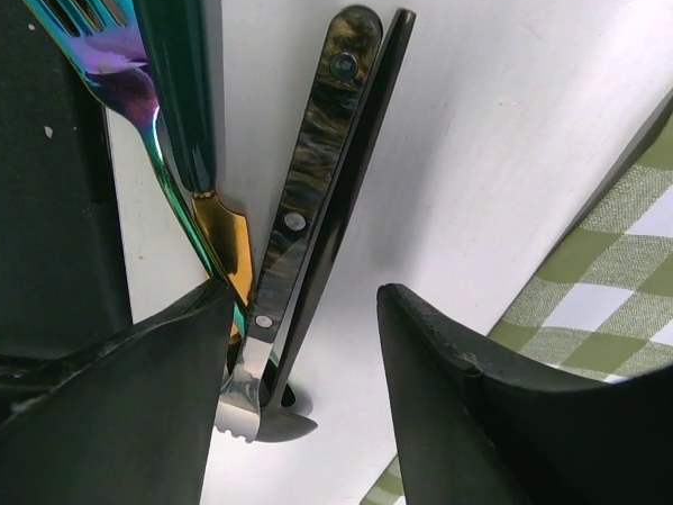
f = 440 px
<question>How far apart are the jaw tips and the dark green handle @ (173, 66)? Give it in centimetres. Leave out the unit.</question>
<answer>8.1</answer>
<question>how far sideways is the iridescent fork @ (123, 55) from the tool tip
Give it in centimetres.</question>
<answer>4.2 left</answer>
<question>pointing line of jaws within 2 cm of the marbled brown handle @ (314, 158)</question>
<answer>no</answer>
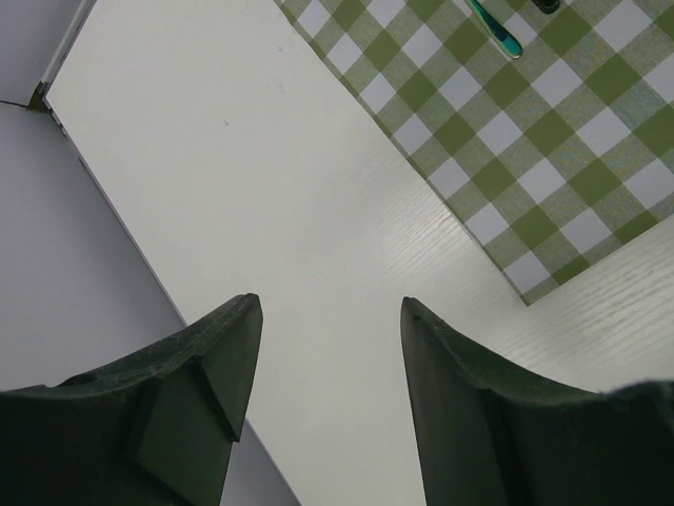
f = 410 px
<question>How far apart are the jaw tips and the checked cloth @ (527, 137)? Give it in centimetres. Leave out the unit.</question>
<answer>23.8</answer>
